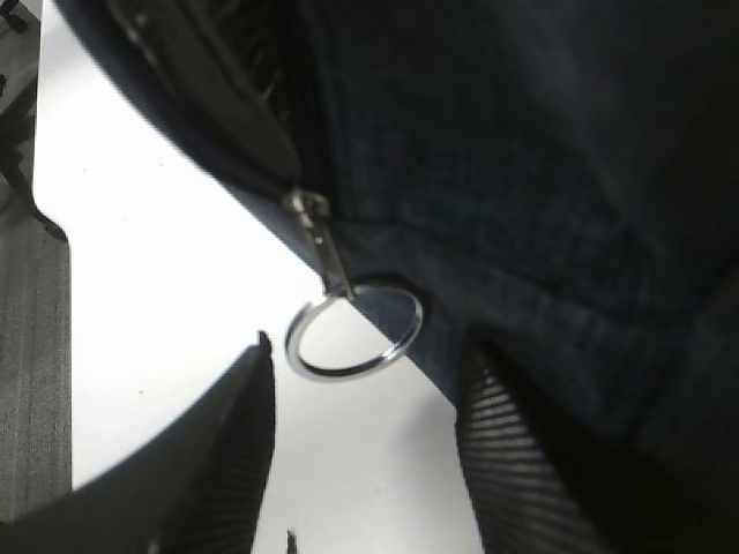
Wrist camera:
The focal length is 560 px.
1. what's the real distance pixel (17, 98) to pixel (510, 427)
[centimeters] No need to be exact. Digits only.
220
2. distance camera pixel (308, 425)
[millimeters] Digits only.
182
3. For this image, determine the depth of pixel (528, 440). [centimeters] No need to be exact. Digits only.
8
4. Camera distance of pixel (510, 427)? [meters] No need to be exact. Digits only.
0.09
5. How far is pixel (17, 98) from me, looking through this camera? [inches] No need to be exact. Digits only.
73
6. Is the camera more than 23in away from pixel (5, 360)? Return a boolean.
True
